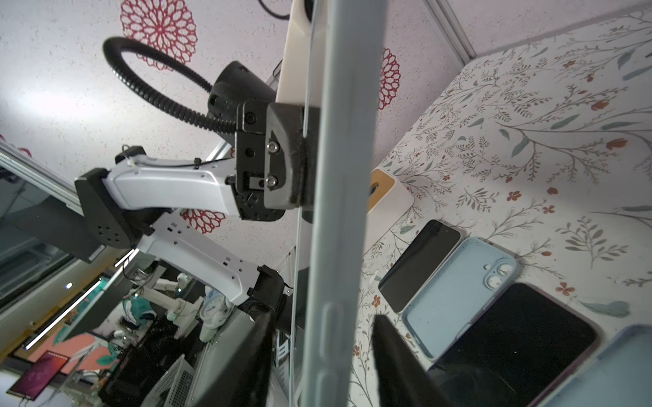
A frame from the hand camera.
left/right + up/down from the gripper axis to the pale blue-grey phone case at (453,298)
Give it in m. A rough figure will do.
0.17m to the right and 0.15m down

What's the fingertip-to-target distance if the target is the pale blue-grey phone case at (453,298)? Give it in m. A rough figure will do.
0.27m

